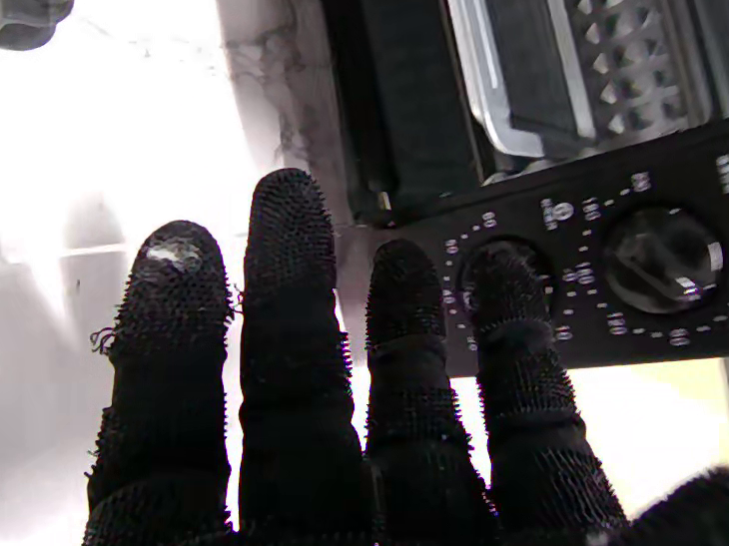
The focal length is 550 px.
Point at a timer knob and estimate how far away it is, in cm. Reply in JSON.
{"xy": [663, 253], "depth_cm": 18.1}
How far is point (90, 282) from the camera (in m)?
0.158
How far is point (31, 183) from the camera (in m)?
0.151
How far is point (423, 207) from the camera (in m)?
0.234
